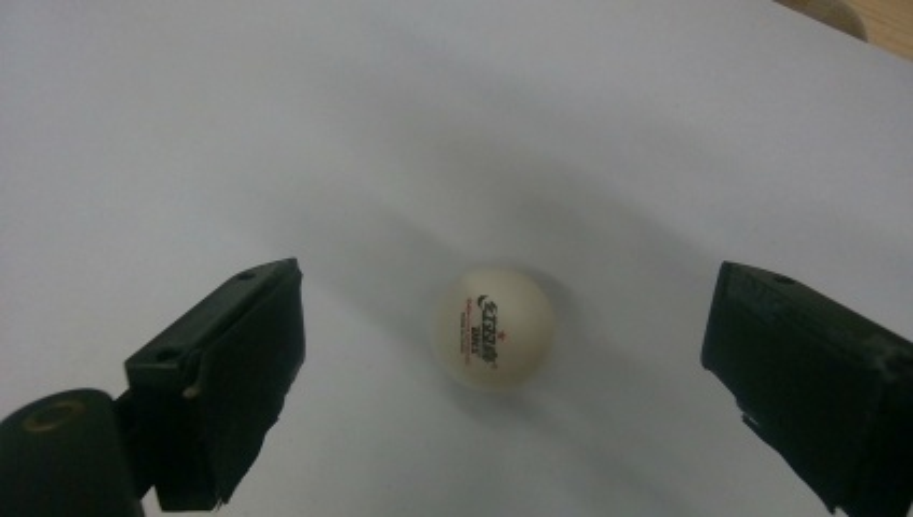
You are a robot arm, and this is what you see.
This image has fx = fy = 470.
Looking at the picture, what's the actual width of the white table tennis ball?
Approximately 34 millimeters
